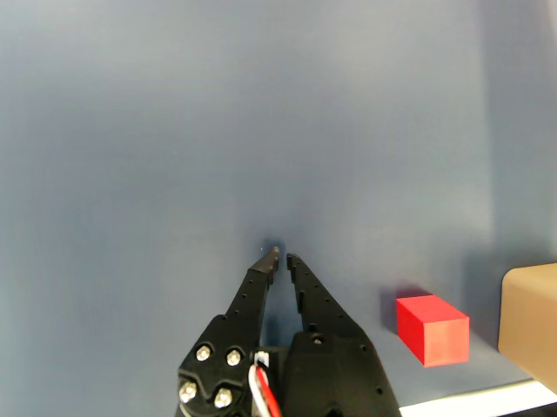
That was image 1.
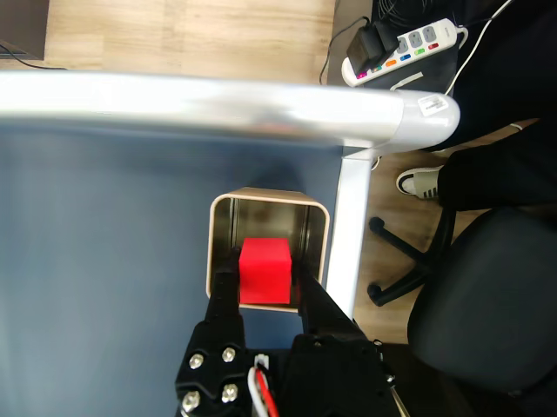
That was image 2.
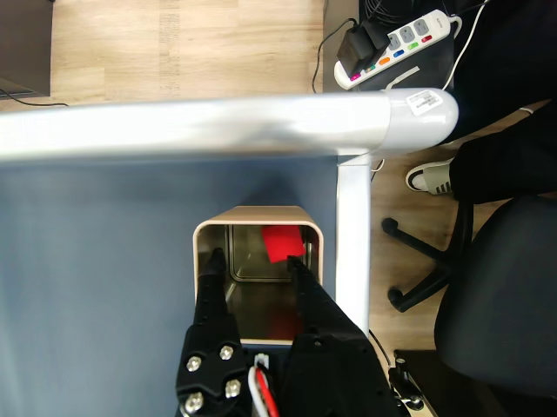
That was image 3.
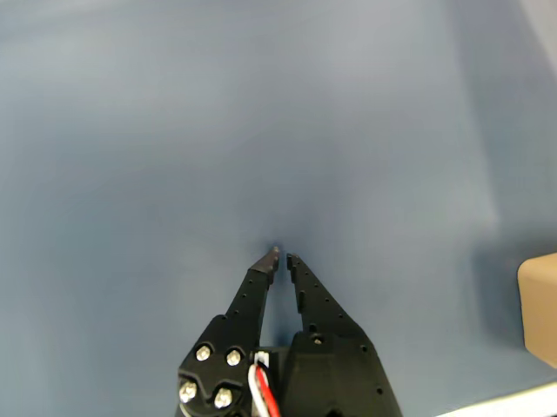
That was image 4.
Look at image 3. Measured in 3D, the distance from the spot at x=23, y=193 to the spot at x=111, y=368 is 0.220 meters.
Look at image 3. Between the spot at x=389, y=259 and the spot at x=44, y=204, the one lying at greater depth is the spot at x=389, y=259.
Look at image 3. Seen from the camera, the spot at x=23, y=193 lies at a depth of 0.236 meters.
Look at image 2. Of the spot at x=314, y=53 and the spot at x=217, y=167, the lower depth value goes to the spot at x=217, y=167.
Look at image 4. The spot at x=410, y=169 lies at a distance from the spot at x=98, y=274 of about 0.249 meters.
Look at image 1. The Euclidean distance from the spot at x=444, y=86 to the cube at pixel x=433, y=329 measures 0.163 meters.
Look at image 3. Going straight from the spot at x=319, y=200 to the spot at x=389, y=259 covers 0.865 meters.
